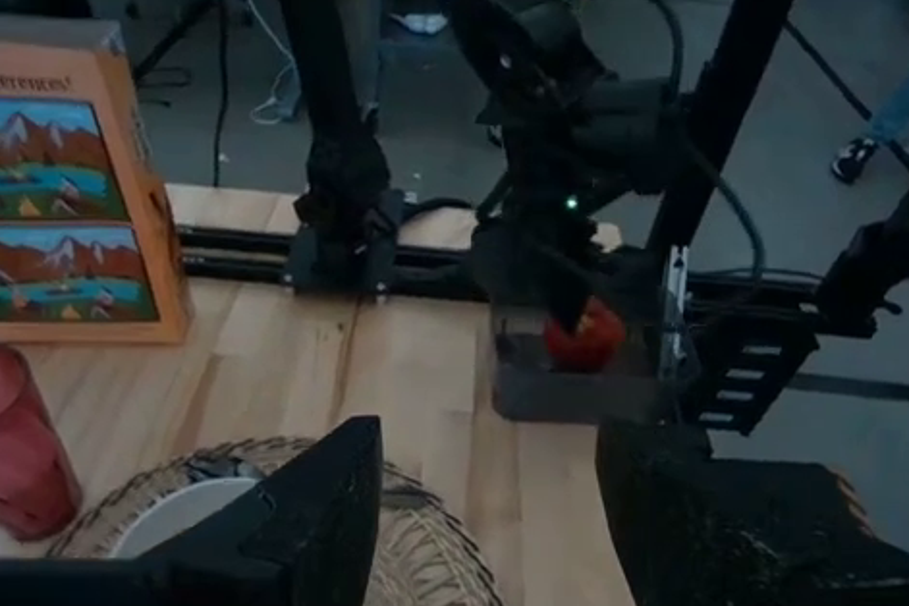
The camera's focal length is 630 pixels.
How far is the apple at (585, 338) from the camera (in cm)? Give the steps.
True size ≈ 7.6 cm
Endpoints: (550, 357), (620, 320)
Size in pixels = √((620 - 550)² + (357 - 320)²) = 79 px
Depth = focal length × true size / size in pixels = 630 × 7.6 / 79 = 60.6 cm
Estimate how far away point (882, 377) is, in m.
2.004
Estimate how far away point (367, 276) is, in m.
0.736
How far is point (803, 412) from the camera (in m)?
1.866
